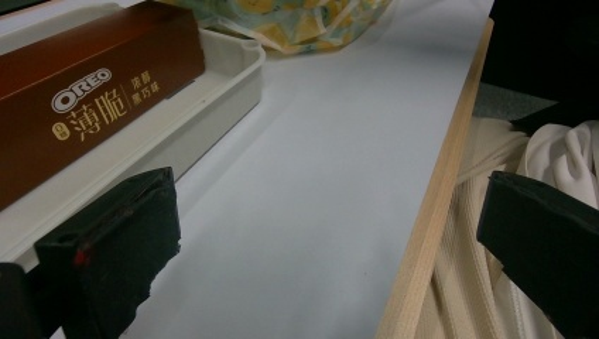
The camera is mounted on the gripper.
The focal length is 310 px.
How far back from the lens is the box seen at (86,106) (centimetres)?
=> 19.8 cm.
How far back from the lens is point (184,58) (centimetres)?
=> 25.4 cm.
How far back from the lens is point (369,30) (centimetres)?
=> 36.3 cm.
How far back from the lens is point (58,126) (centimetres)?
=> 18.8 cm.
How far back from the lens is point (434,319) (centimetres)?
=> 18.6 cm.
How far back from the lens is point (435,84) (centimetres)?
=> 28.9 cm.
